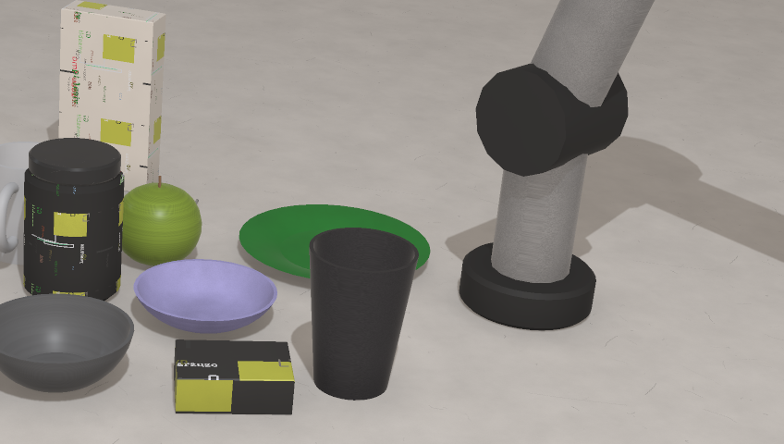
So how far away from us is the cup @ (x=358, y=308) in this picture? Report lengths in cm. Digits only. 114
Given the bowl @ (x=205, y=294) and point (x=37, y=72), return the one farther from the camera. point (x=37, y=72)
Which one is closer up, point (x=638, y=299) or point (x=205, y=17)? point (x=638, y=299)
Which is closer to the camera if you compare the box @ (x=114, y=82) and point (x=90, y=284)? point (x=90, y=284)
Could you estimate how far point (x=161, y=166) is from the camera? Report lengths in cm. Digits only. 159
